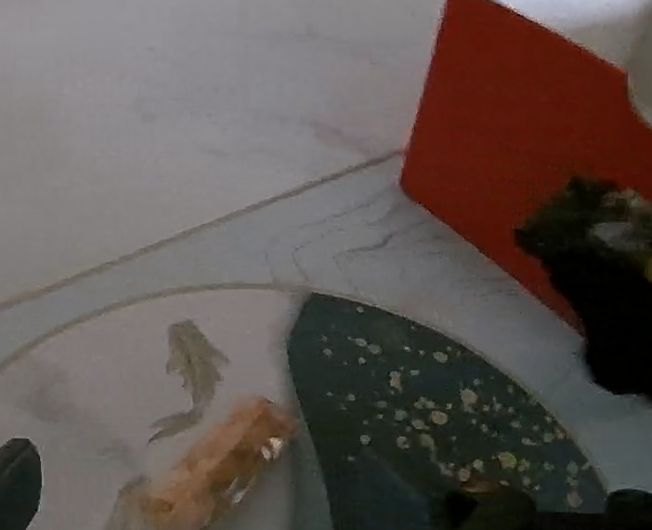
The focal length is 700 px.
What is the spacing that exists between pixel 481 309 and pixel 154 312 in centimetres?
13.1

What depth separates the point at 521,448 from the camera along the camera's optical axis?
0.761 ft

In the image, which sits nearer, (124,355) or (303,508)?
(303,508)

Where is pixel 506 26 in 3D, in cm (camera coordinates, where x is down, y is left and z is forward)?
(-9.3, -7.4, 25.8)

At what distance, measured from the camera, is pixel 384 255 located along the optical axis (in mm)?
294

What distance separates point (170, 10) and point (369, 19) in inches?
5.64

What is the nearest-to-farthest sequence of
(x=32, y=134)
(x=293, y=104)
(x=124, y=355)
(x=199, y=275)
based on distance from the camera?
(x=124, y=355) → (x=199, y=275) → (x=32, y=134) → (x=293, y=104)

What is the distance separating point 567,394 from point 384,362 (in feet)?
0.24

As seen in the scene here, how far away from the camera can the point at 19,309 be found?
9.24 inches

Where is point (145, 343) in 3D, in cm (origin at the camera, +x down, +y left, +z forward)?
(2.8, 6.3, 23.7)

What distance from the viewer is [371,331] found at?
0.857 ft

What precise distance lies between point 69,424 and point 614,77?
0.23m

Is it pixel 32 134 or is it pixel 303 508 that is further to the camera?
pixel 32 134

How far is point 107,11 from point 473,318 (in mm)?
320

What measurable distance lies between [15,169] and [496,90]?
0.21m

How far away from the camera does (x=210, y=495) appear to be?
184 mm

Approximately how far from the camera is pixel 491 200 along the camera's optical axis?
11.71 inches

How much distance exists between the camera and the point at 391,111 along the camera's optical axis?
0.39 m

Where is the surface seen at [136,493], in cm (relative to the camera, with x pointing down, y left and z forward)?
(6.8, 5.5, 19.3)

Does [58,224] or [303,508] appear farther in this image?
[58,224]

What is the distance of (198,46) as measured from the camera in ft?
1.34

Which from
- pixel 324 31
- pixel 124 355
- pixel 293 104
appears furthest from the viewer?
pixel 324 31

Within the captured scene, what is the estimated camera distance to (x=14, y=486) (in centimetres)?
11.1
